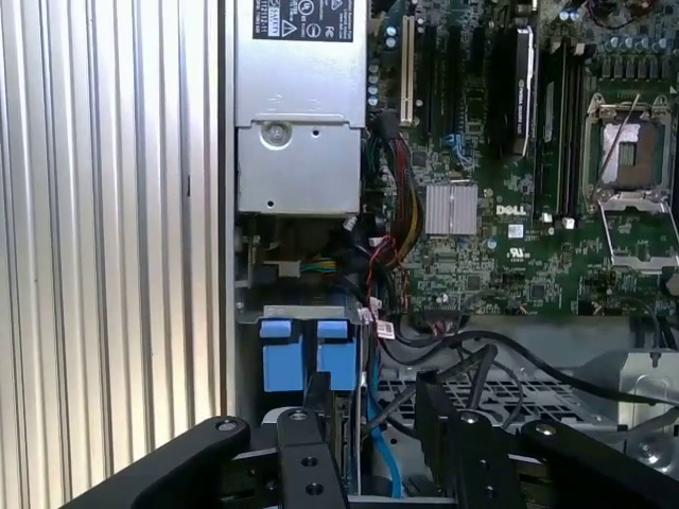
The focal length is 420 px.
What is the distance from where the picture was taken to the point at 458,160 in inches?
14.01

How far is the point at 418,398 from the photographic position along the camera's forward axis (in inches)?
5.79

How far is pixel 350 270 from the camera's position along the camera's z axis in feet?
1.01

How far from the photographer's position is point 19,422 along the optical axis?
36.9 cm

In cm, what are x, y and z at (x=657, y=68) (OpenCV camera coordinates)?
(27.0, -16.3, 35.2)

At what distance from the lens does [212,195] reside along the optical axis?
36.9 centimetres

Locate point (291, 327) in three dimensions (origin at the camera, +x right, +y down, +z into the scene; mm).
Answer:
(-26, 36, 226)

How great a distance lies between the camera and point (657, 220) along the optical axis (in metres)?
0.37

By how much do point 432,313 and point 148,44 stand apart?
1.111 ft

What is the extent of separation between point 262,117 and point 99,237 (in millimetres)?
238

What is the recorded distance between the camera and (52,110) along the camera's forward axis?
1.168 ft

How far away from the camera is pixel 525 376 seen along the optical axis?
0.38 metres

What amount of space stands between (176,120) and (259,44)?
191 mm

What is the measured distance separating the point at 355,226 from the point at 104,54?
0.26m

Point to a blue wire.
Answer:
[382,450]

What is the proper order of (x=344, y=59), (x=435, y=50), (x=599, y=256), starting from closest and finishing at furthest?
(x=344, y=59), (x=435, y=50), (x=599, y=256)

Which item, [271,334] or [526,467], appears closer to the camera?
[526,467]

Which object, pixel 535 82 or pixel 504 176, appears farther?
pixel 504 176
